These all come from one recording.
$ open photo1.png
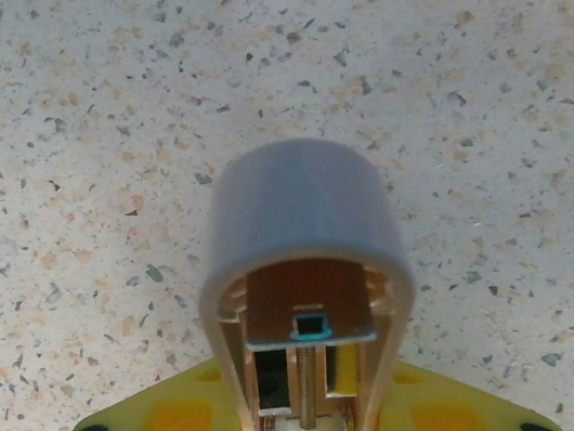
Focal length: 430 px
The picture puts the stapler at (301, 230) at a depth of 4.8 centimetres.
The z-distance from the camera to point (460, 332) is 9.8 centimetres.
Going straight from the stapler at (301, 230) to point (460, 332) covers 6.9 centimetres.
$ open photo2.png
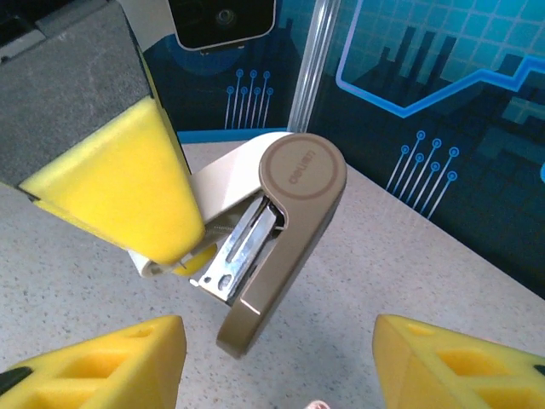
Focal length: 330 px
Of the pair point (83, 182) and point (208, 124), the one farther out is point (208, 124).
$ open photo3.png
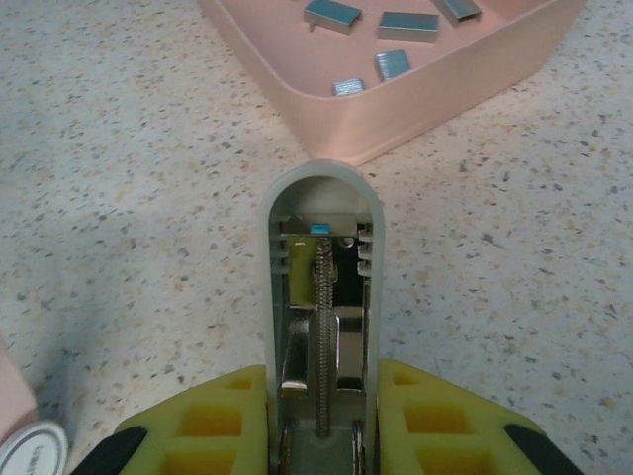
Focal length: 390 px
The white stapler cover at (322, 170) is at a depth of 6.9 centimetres.
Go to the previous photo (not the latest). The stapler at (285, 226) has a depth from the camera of 9.0 centimetres.
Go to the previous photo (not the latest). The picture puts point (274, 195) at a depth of 9.3 centimetres.
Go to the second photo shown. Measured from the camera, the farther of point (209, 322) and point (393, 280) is point (393, 280).
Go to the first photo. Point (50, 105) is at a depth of 11.0 centimetres.
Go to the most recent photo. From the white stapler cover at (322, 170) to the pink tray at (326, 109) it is 5.7 centimetres.
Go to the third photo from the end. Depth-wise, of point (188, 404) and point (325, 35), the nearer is point (188, 404).
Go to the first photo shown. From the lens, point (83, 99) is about 10.9 centimetres away.
